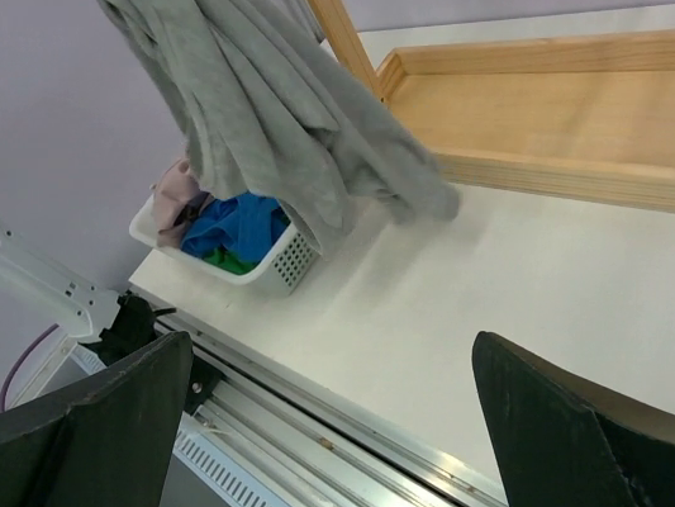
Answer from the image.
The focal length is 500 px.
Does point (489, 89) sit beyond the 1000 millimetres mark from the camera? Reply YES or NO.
NO
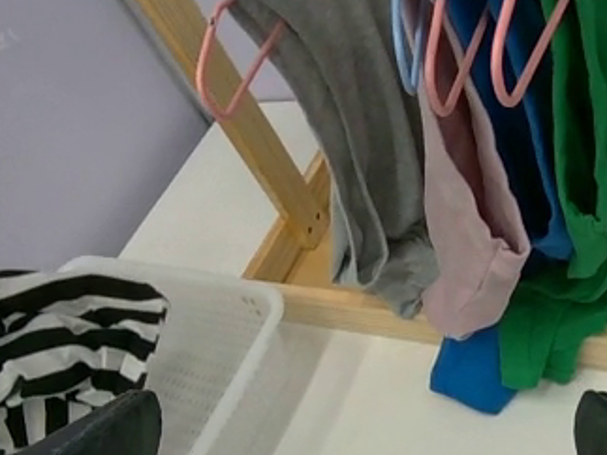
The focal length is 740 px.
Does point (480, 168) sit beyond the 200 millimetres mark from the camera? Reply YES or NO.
YES
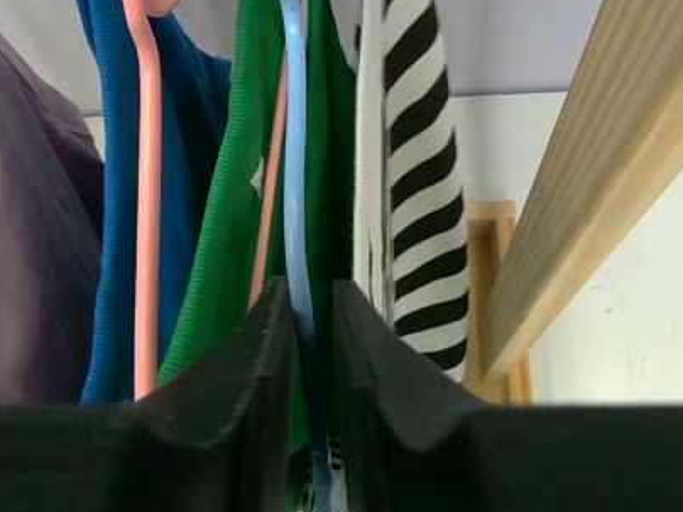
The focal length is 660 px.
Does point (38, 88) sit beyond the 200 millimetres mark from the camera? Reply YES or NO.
YES
